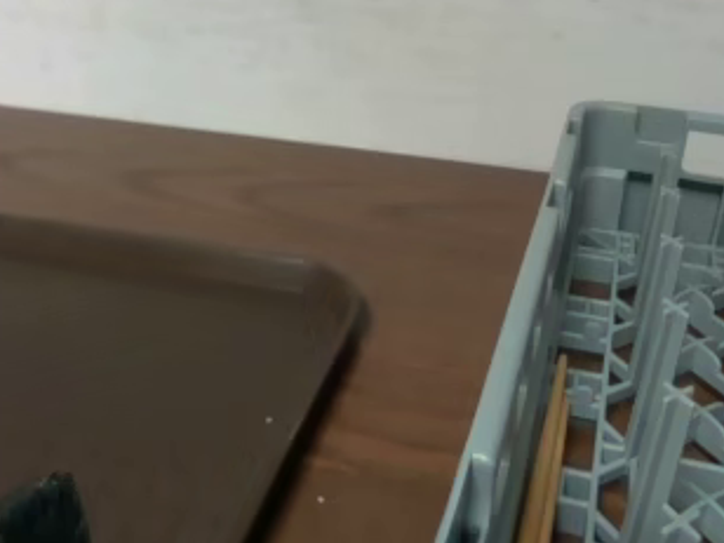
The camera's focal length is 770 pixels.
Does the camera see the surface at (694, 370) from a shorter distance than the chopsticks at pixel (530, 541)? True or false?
False.
